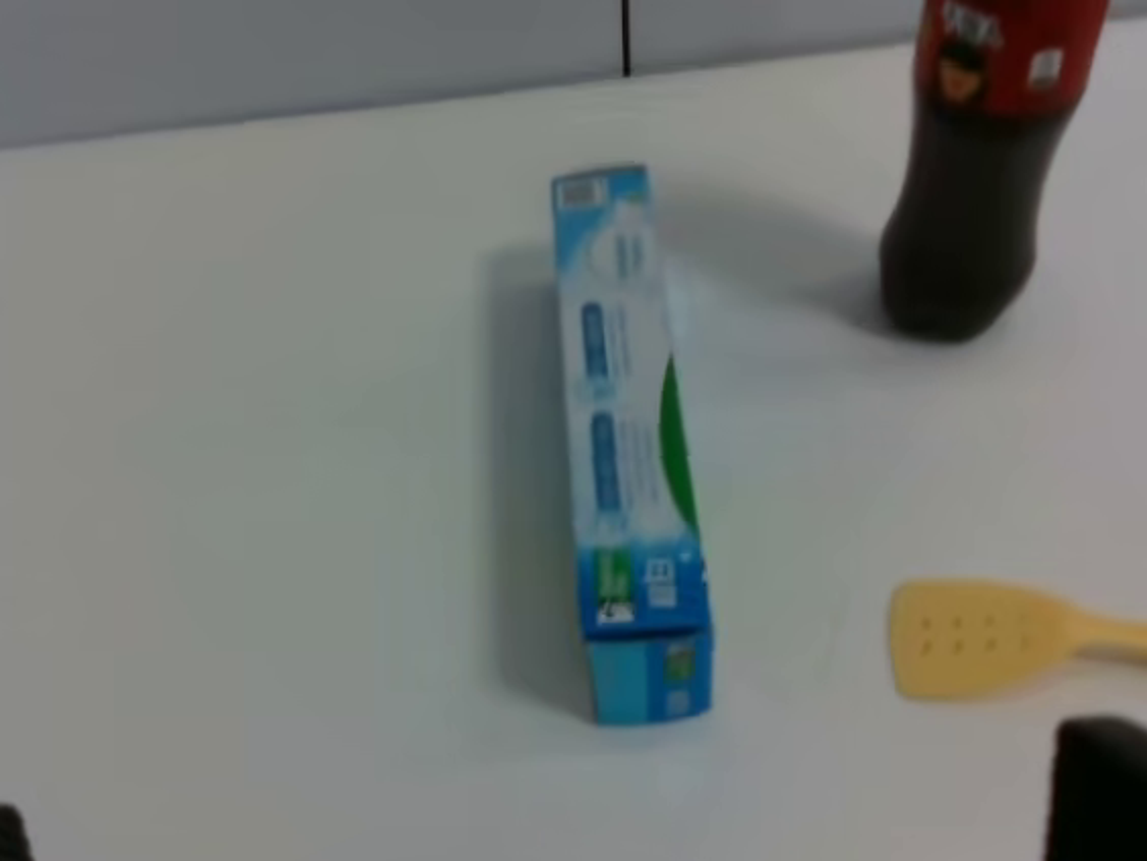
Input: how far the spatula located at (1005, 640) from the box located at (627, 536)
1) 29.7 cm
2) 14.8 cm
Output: 2
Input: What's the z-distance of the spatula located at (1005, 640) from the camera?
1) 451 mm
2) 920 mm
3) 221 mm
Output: 1
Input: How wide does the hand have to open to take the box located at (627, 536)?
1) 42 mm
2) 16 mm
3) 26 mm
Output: 1
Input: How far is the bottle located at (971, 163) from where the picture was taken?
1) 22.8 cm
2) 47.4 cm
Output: 2
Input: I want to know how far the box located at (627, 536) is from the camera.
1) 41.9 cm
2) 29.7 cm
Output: 1
